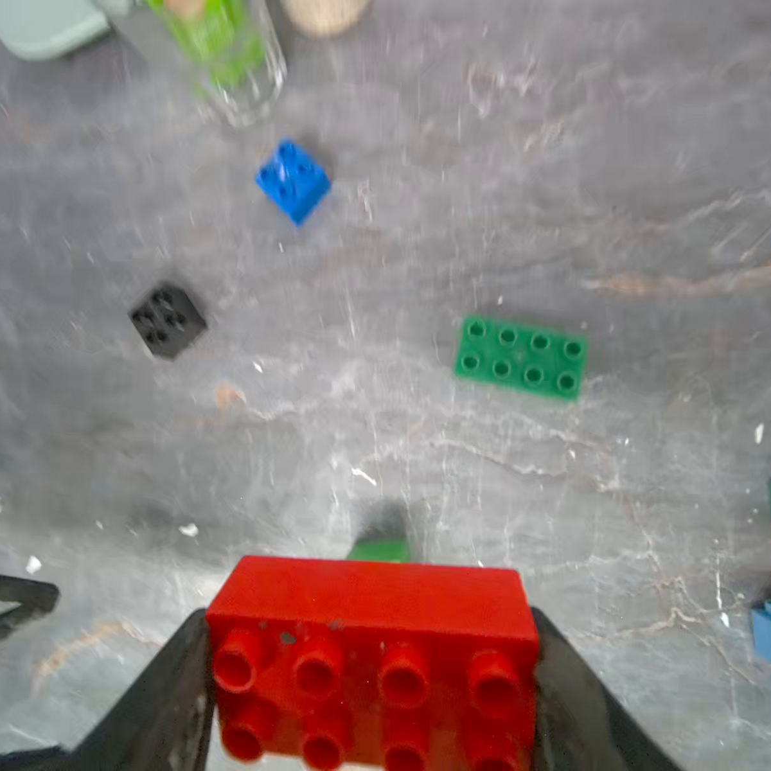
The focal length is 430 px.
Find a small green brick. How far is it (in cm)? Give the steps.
Pixel: (522, 357)
Edges: (459, 344), (583, 370)
Apparent size = √((583 - 459)² + (370 - 344)²) = 127 px
Physical size ≈ 6.3 cm
Depth = focal length · physical size / apparent size = 430 · 6.3 / 127 = 21.3 cm
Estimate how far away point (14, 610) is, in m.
0.222
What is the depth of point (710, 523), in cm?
22.2
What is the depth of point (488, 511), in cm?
24.2
